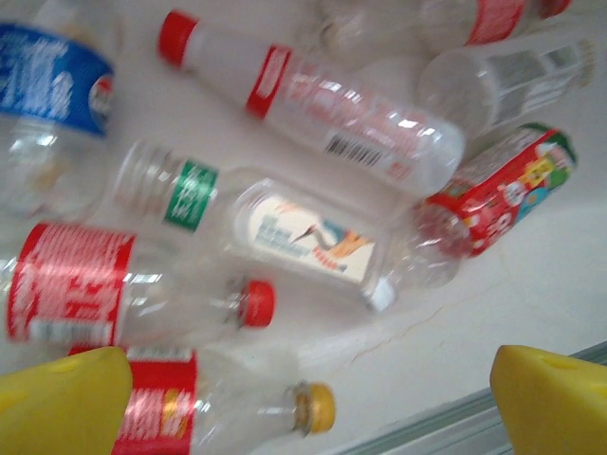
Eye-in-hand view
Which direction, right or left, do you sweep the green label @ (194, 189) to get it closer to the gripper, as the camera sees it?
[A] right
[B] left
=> A
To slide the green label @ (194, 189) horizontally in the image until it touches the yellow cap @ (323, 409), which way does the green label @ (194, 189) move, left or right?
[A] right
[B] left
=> A
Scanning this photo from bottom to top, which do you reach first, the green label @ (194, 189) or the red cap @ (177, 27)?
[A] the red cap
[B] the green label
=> B
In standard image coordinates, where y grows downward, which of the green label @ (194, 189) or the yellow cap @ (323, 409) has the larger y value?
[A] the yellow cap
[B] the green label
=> A
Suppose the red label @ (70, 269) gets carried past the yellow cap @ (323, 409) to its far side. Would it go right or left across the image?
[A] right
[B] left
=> A
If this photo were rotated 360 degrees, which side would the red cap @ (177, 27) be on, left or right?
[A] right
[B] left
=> B
